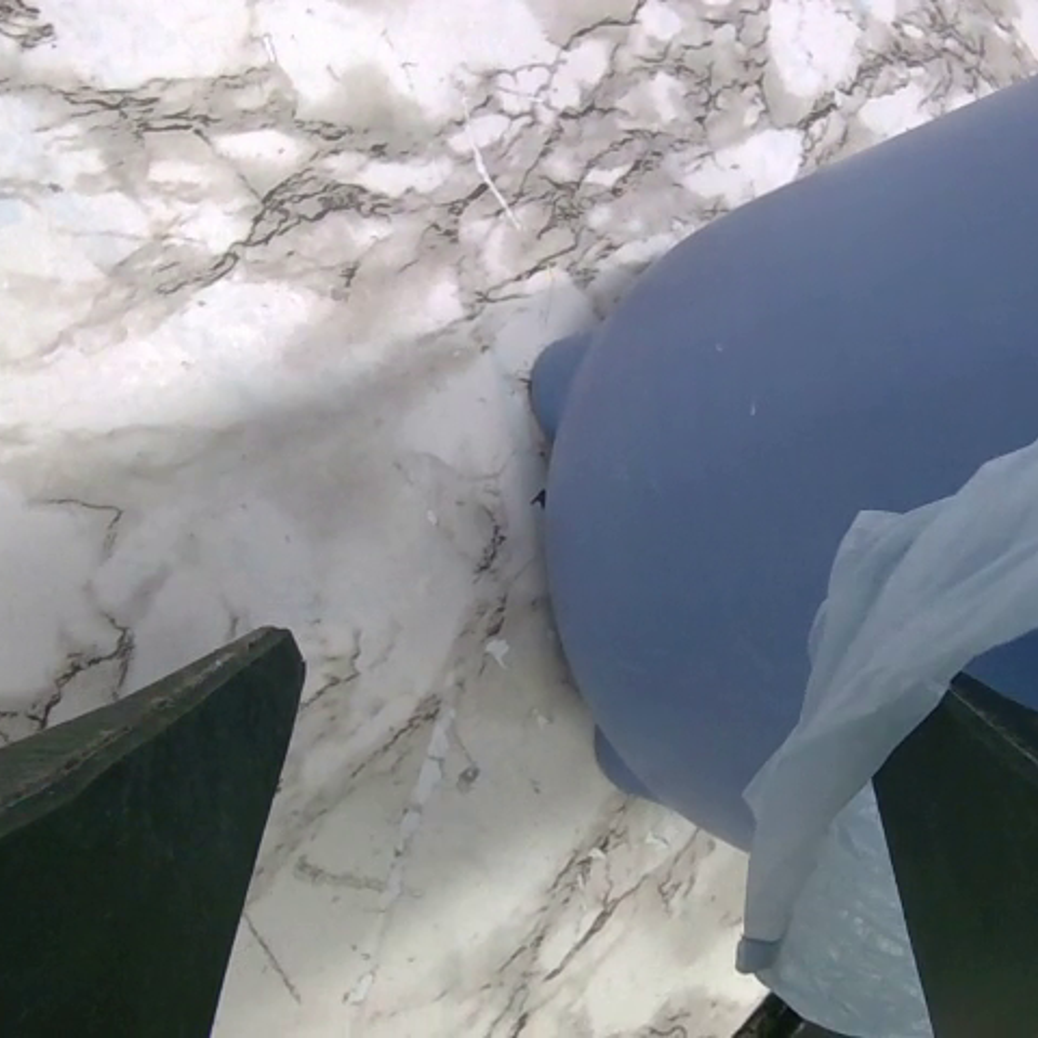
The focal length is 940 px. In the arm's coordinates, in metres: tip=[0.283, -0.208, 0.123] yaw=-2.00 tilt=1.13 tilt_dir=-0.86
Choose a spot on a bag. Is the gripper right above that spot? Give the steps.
Bag: at (1034, 541)
Going straight down, the gripper lands at: (291, 636)
Gap right in the picture ≈ 0.017 m
Gap up in the picture ≈ 0.014 m
Picture right, in the arm's axes = (cos(yaw), sin(yaw)) = (cos(-2.00), sin(-2.00)) = (-0.416, -0.909)
Picture up, in the arm's axes = (-sin(yaw), cos(yaw)) = (0.909, -0.416)
Move = gap right × picture right + gap up × picture up = 0.017 × (-0.416, -0.909) + 0.014 × (0.909, -0.416) = (0.006, -0.021) m
Target = tip + move = (0.283, -0.208) + (0.006, -0.021) = (0.289, -0.229) m
Length of the move = √(0.006² + (-0.021)²) = 0.022 m
Lined up (within 0.02 m)? 0.022 ≥ 0.02, so no
